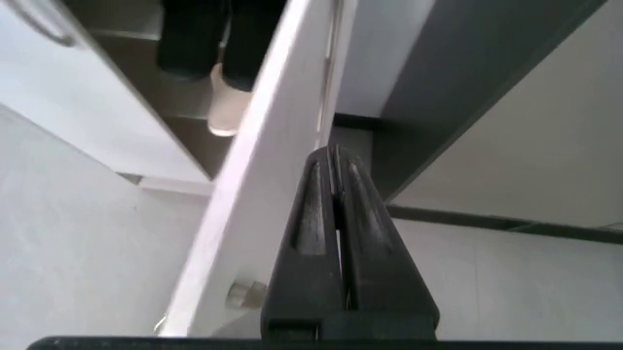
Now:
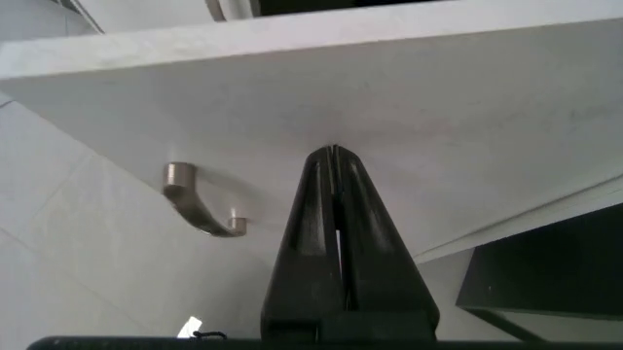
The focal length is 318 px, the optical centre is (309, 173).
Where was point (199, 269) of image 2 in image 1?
[143, 275]
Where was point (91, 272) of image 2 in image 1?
[34, 320]
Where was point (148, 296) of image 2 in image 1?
[102, 317]
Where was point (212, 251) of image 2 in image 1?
[150, 254]
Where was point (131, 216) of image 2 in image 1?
[58, 253]
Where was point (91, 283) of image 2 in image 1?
[38, 330]
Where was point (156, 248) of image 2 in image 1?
[94, 272]
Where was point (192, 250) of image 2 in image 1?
[131, 261]
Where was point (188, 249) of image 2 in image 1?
[126, 261]
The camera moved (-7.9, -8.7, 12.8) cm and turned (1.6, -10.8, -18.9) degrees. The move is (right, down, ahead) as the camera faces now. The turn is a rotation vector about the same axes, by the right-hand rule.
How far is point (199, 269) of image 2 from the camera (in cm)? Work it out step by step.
Match in image 1: (143, 275)
Lens distortion: small
With the camera's turn undone = (143, 275) rotated by (-1.6, 10.8, 18.9) degrees = (189, 230)
Disparity in y = 230 - 269 = -39 px
Pixels from centre = 230 - 173 = 57 px
Depth = (focal length · move down - pixels from centre · move ahead) / disparity = (318 · (-8.7) - 57 · 12.8) / (-39) = (-2766.6 - 729.6) / (-39) = -3496.2 / (-39) = 89.6 cm
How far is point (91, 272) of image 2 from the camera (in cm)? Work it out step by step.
Match in image 1: (34, 320)
Lens distortion: small
With the camera's turn undone = (34, 320) rotated by (-1.6, 10.8, 18.9) degrees = (94, 234)
Disparity in y = 234 - 272 = -38 px
Pixels from centre = 234 - 173 = 61 px
Depth = (focal length · move down - pixels from centre · move ahead) / disparity = (318 · (-8.7) - 61 · 12.8) / (-38) = (-2766.6 - 780.8) / (-38) = -3547.4 / (-38) = 93.4 cm
